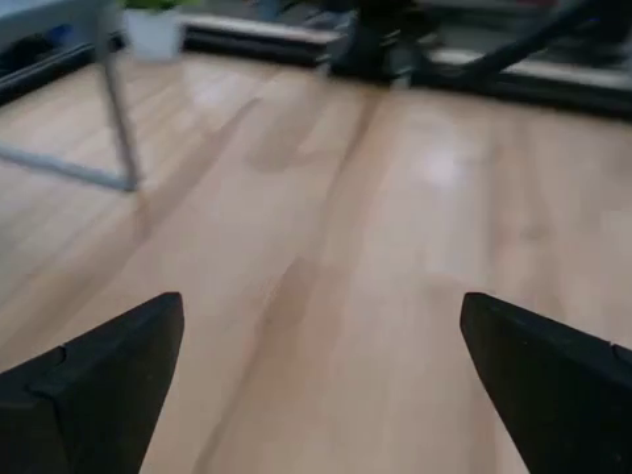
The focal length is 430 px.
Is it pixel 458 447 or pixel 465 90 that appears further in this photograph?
pixel 465 90

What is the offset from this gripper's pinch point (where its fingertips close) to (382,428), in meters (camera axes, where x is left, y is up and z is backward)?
(-0.032, -0.080, -0.115)

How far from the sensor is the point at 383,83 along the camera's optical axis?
23.35 inches

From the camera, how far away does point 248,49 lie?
62.2 centimetres

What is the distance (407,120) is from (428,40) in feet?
0.617

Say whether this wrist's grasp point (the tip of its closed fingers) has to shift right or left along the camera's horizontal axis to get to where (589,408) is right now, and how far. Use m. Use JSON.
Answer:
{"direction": "right", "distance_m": 0.041}

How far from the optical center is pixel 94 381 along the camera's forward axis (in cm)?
6.4

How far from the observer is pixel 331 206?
0.369 meters

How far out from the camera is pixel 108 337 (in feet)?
0.246

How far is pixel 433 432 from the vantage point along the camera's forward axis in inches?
8.90

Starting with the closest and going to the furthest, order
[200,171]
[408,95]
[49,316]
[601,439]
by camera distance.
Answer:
[601,439], [49,316], [200,171], [408,95]

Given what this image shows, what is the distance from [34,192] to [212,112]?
0.214m

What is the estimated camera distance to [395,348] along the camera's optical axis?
0.264 meters

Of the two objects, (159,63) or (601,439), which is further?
(159,63)

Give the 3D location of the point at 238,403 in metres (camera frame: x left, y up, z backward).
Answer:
(0.042, -0.090, -0.226)

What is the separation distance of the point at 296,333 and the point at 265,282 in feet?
0.158

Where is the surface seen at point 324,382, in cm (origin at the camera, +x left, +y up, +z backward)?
(-0.4, -8.2, -24.1)

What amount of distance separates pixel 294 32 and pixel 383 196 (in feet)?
1.358

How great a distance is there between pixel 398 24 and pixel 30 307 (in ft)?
1.768

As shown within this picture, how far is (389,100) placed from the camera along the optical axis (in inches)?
21.72

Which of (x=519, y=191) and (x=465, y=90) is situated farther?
(x=465, y=90)

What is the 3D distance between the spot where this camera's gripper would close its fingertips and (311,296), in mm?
180

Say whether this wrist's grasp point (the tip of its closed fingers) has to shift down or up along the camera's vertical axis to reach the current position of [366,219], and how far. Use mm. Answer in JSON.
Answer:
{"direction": "up", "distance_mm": 35}

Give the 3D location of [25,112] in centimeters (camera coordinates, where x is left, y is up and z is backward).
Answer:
(32.7, 14.0, -45.7)

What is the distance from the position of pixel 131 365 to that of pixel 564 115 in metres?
0.620

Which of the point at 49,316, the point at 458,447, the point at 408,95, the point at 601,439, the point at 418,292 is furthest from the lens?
the point at 408,95

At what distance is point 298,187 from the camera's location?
385mm
